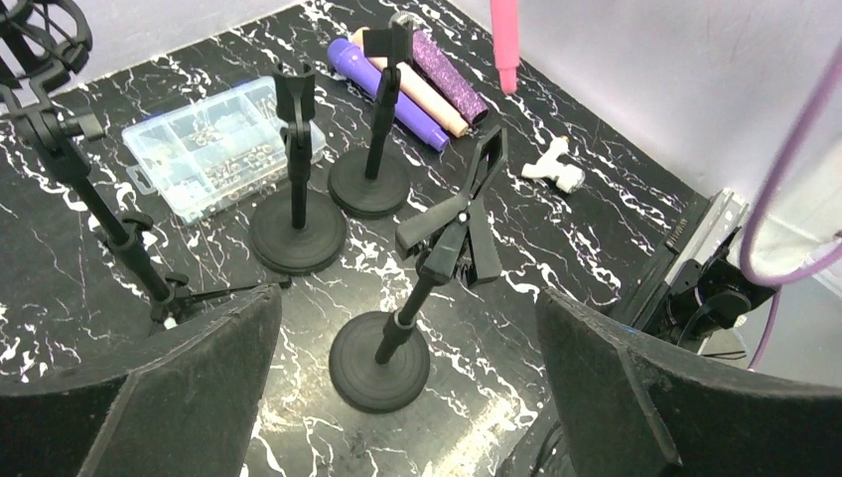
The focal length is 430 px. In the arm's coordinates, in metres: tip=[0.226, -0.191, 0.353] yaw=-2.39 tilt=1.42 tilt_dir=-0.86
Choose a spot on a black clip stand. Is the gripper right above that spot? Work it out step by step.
Black clip stand: at (378, 362)
Where the gripper would land: (337, 427)
Error right in the image ≈ 0.038 m
Error up in the image ≈ 0.062 m
Image right, in the arm's axes = (cos(yaw), sin(yaw)) = (cos(-2.39), sin(-2.39)) = (-0.731, -0.683)
Image up, in the arm's axes = (-sin(yaw), cos(yaw)) = (0.683, -0.731)
Move = error right × image right + error up × image up = 0.038 × (-0.731, -0.683) + 0.062 × (0.683, -0.731) = (0.015, -0.071) m
Goal = tip + move = (0.226, -0.191) + (0.015, -0.071) = (0.241, -0.262) m
Length of the move = √(0.015² + (-0.071)²) = 0.073 m
Lined up (within 0.02 m)? 0.073 ≥ 0.02, so no
